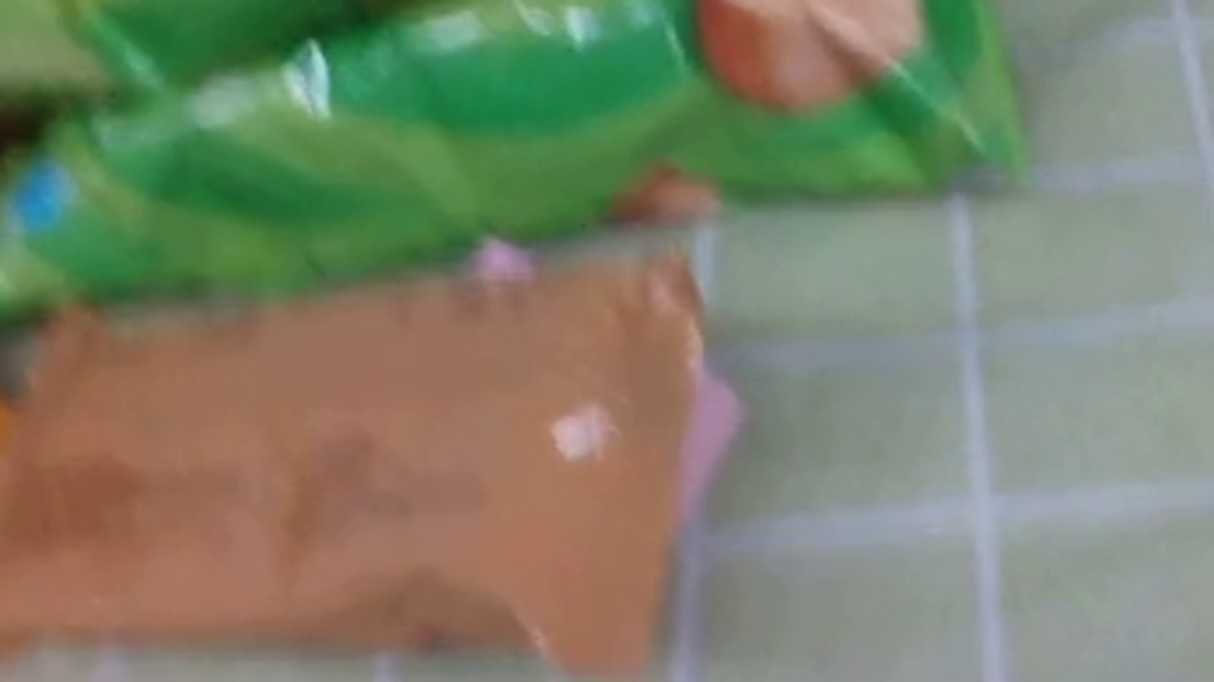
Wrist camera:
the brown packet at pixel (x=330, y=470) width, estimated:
54 millimetres
